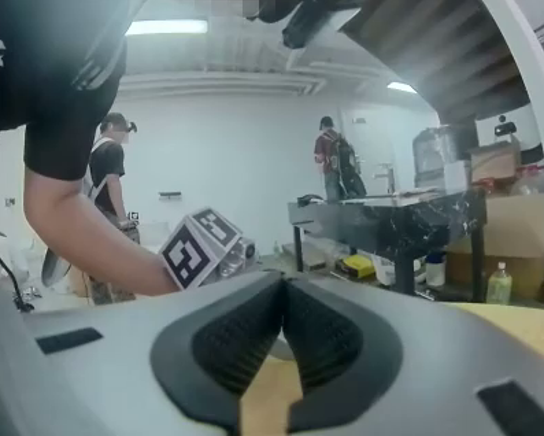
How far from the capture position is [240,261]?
256 millimetres

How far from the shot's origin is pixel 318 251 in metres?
2.468

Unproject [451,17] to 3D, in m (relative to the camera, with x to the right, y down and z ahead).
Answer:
(1.626, -1.666, 0.908)

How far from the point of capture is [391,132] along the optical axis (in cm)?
333.7

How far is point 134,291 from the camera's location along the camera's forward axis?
25.4cm

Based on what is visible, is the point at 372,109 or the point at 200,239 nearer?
the point at 200,239

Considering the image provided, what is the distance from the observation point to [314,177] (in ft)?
10.119

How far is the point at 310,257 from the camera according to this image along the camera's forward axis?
2.368m

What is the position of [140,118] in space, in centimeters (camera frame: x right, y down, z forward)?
(-193.4, -134.1, 249.2)

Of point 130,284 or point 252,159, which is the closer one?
point 130,284

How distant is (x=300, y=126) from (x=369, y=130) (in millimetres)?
1325

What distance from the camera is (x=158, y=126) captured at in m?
2.561

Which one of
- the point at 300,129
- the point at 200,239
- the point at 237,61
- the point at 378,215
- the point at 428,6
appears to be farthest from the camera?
the point at 300,129

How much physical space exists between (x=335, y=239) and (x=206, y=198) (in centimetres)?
228.8

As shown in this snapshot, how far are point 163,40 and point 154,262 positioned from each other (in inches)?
111.58

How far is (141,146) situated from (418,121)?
16.866 ft

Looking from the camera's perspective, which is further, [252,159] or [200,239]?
[252,159]

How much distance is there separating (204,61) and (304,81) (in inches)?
58.37

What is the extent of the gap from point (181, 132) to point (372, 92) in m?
3.455

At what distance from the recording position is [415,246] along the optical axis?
48.9 cm

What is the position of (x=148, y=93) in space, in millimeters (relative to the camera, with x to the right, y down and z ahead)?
(-1838, -1707, 2418)

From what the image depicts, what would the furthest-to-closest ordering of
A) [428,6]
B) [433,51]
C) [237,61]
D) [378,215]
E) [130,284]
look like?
[237,61]
[433,51]
[428,6]
[378,215]
[130,284]

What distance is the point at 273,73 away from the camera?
2447 mm
